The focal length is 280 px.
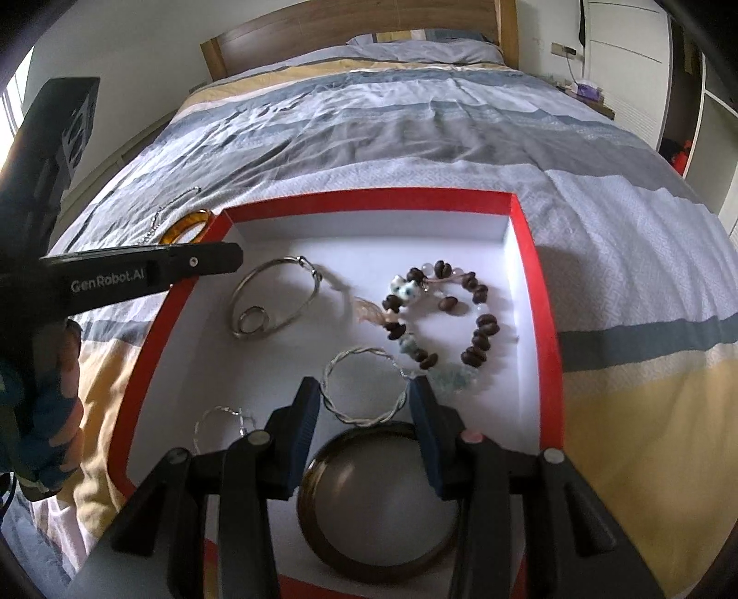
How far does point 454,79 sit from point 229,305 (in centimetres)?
79.2

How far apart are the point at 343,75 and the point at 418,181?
93.6 cm

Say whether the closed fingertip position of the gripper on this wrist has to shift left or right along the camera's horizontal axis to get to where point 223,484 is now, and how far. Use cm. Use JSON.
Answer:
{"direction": "left", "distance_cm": 3.7}

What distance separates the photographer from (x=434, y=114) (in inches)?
13.08

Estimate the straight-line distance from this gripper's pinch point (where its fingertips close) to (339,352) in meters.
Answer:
0.03

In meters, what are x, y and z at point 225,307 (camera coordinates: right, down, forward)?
(-0.097, -0.002, 0.180)

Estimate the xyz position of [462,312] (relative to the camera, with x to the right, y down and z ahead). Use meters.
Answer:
(0.052, 0.001, 0.146)

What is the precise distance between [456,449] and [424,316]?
3.29 inches

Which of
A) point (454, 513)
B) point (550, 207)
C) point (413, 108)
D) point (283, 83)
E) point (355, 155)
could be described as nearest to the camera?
point (454, 513)

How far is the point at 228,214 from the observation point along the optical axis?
19.0 cm

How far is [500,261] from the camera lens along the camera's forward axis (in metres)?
0.16

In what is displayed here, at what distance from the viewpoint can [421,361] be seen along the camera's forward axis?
0.13m

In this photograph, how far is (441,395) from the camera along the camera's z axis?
4.90 inches

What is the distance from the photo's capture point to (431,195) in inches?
6.11

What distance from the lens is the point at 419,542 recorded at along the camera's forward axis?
0.09m

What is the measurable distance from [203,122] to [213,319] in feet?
3.41

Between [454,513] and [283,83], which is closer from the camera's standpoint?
[454,513]

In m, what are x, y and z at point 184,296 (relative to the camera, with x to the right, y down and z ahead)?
(-0.118, -0.009, 0.159)

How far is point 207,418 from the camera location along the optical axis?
138 millimetres

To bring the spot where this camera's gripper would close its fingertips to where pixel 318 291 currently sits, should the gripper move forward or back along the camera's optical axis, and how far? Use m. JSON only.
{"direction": "forward", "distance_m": 0.043}

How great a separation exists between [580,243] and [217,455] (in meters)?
0.24

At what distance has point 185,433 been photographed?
0.13 metres

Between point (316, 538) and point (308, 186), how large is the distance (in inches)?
10.63

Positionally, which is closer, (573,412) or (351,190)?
(573,412)

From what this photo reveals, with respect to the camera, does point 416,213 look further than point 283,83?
No

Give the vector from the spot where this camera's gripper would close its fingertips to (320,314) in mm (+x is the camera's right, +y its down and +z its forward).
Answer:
(-27, -34, 34)

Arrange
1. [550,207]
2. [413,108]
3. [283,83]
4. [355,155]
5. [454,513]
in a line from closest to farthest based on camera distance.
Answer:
1. [454,513]
2. [550,207]
3. [355,155]
4. [413,108]
5. [283,83]
